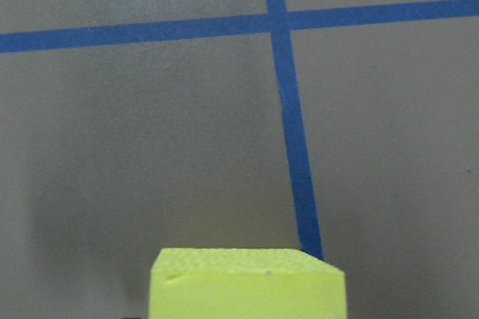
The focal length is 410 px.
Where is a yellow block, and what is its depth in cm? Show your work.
Position in the image: (203, 286)
Edges: (151, 287), (344, 287)
Span in the image = 344 − 151 = 193 px
Real span ≈ 6.1 cm
Depth = focal length × real span ÷ span in the image = 410 × 6.1 ÷ 193 = 13.0 cm
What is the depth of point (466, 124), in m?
0.20
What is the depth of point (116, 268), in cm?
18.3
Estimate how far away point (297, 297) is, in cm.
12.8
